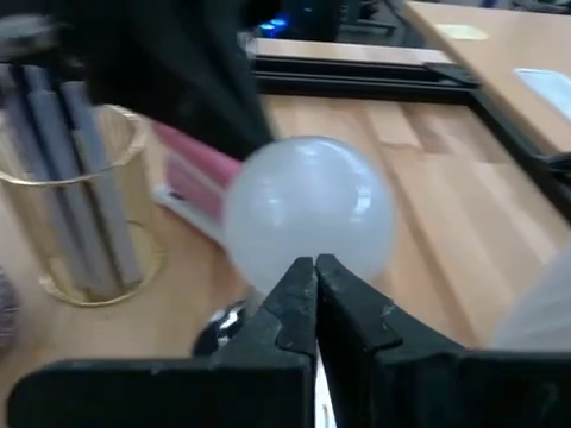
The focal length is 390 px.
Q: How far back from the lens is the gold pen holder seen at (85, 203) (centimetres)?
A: The camera is 19.4 cm from the gold pen holder seen at (85, 203).
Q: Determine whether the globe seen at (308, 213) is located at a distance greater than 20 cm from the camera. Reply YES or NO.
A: NO.
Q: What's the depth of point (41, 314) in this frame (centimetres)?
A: I'd say 23.0 cm.
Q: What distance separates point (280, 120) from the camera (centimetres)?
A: The camera is 42.1 cm from point (280, 120).
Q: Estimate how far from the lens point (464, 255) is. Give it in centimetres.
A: I'd say 30.3 cm.
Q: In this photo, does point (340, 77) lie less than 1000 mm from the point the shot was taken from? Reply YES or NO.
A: YES.
